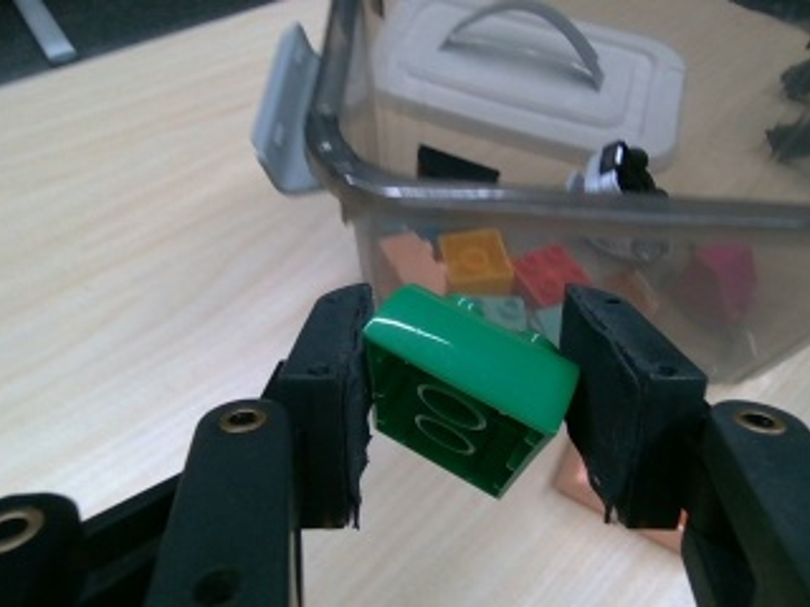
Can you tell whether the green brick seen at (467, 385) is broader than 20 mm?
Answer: Yes
